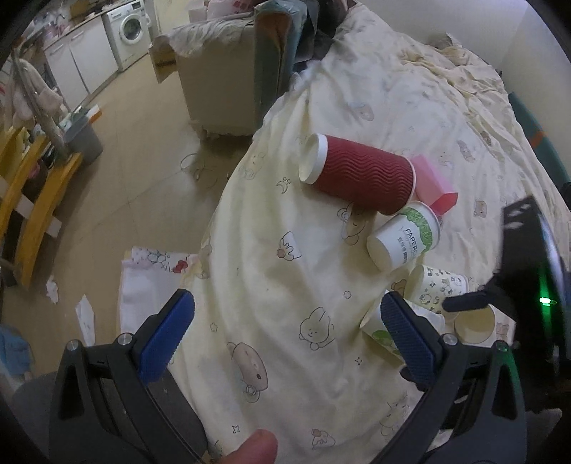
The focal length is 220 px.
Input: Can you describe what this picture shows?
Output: A black gripper is held over a pale cloth with cartoon animal prints, where a dark red object, a pink object and several light-coloured cups lie, with a floor and a washing machine in the background.
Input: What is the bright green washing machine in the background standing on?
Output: The washing machine is white, not green; it stands on the floor.
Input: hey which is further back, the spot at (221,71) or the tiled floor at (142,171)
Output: Farther: the tiled floor
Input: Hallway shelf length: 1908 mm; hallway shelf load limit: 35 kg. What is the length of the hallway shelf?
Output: 1908 mm
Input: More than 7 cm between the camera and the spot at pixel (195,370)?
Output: yes
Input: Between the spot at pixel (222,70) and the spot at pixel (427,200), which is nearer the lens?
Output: Pretty sure it's the spot at pixel (427,200).
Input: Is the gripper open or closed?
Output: It is open.
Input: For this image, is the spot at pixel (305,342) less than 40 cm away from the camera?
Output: yes
